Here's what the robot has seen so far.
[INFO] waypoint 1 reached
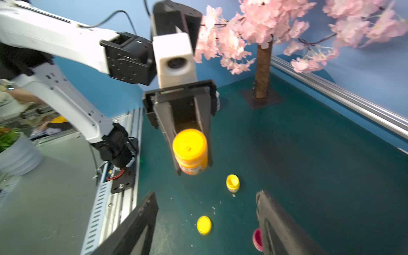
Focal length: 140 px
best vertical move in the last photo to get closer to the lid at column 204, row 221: down
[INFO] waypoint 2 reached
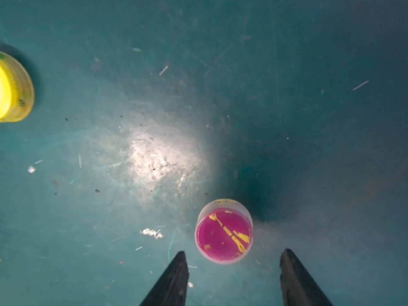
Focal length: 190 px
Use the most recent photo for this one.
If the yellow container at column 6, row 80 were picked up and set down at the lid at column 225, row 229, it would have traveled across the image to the right.
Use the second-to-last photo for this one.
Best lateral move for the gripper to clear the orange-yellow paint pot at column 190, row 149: right.
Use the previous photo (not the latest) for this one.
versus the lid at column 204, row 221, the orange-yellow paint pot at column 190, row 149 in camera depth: closer
